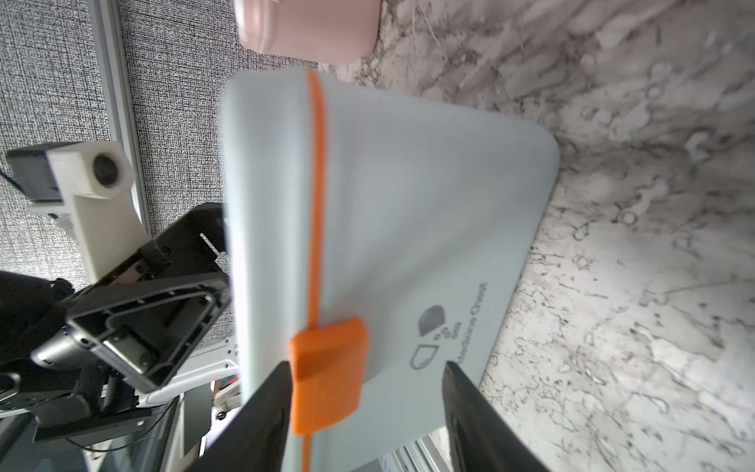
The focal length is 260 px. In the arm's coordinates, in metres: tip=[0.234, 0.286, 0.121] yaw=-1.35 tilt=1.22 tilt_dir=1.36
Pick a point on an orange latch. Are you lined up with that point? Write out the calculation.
Orange latch: at (326, 368)
Where the gripper would land if lowered vertically: (566, 330)
Offset right in the image ≈ -0.005 m
Offset up in the image ≈ 0.004 m
Image right, in the arm's axes = (cos(yaw), sin(yaw)) = (cos(-1.35), sin(-1.35)) = (0.219, -0.976)
Image up, in the arm's axes = (-sin(yaw), cos(yaw)) = (0.976, 0.219)
Move = offset right * image right + offset up * image up = -0.005 * (0.219, -0.976) + 0.004 * (0.976, 0.219) = (0.003, 0.006) m
Goal = tip + move = (0.234, 0.286) + (0.003, 0.006) = (0.237, 0.292) m
Distance to move = sqrt(0.003^2 + 0.006^2) = 0.007 m
Lined up (within 0.02 m)? 0.007 < 0.02, so yes
